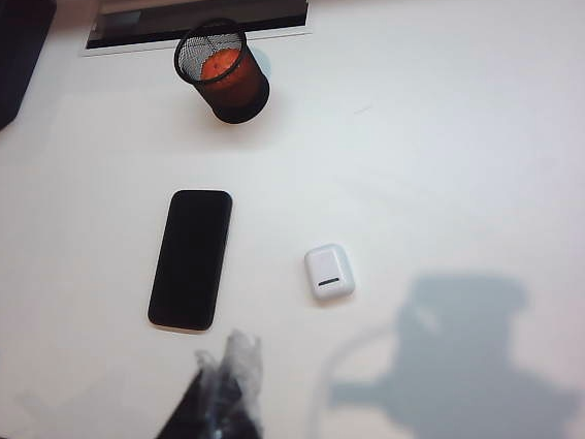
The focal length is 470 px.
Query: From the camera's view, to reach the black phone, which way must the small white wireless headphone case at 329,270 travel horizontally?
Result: left
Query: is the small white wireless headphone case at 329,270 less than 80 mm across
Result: yep
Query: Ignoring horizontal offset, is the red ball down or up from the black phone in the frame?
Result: up
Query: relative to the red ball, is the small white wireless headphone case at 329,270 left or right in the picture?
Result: right
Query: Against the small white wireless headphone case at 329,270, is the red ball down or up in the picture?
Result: up
